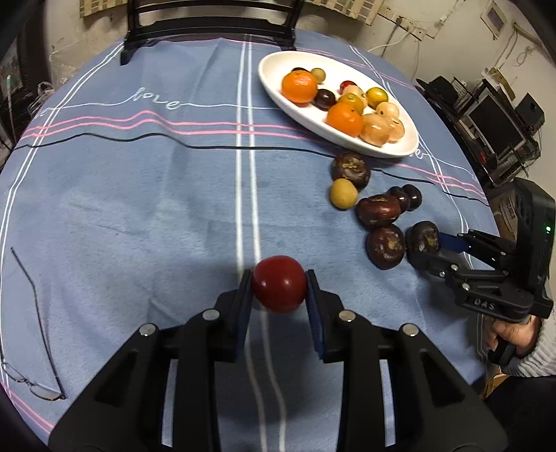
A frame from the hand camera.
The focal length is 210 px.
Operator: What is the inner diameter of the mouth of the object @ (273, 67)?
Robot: 247 mm
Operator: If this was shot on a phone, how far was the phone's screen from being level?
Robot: 29°
